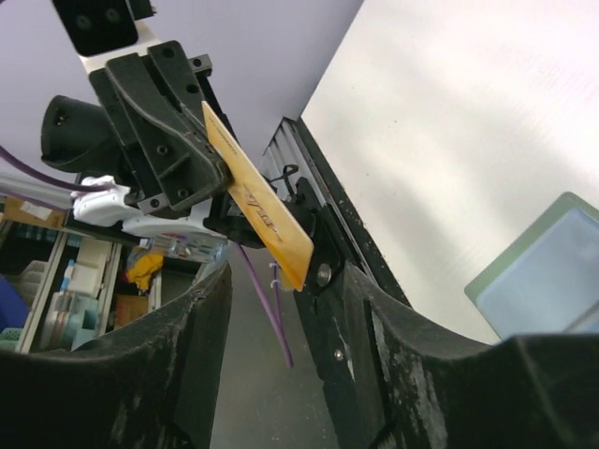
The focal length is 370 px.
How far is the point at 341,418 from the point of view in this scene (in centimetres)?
38.7

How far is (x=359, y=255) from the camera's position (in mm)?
435

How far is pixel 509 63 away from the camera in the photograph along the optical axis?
314 millimetres

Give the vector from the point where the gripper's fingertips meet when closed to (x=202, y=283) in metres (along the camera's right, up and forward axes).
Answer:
(-0.027, 0.000, -0.026)

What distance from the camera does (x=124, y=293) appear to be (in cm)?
243.7

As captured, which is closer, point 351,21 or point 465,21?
point 465,21

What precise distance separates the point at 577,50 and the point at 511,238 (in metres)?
0.146

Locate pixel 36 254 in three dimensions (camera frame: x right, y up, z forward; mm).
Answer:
(-1725, -184, 2354)

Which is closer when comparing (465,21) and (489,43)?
(489,43)

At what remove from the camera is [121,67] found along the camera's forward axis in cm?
22.0

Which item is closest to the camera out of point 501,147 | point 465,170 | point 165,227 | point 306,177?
point 501,147

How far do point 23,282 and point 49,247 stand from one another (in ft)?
1.125

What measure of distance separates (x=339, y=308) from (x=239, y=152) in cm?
30.7

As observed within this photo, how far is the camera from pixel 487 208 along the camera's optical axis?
301mm

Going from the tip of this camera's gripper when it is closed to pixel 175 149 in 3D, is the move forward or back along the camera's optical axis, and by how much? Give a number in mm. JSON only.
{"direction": "forward", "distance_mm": 78}

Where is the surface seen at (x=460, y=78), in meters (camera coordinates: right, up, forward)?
(0.156, 0.146, 0.358)

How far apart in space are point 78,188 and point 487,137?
0.436 m

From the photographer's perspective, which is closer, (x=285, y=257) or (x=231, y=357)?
(x=285, y=257)

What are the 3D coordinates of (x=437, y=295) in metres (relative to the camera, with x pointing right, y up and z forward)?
(0.120, -0.061, 0.323)

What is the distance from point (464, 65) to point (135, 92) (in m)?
0.305

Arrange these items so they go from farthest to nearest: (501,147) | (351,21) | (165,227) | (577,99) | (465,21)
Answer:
(351,21) > (165,227) > (465,21) > (501,147) > (577,99)

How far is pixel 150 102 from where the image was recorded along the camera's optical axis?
213 mm

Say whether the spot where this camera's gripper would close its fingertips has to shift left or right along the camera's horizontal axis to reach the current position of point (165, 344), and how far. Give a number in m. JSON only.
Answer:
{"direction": "left", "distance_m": 0.022}

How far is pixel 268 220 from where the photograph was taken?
165 mm

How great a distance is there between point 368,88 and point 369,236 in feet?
0.689

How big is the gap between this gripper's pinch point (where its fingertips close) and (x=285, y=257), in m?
0.016

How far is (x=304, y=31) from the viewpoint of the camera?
0.628 metres
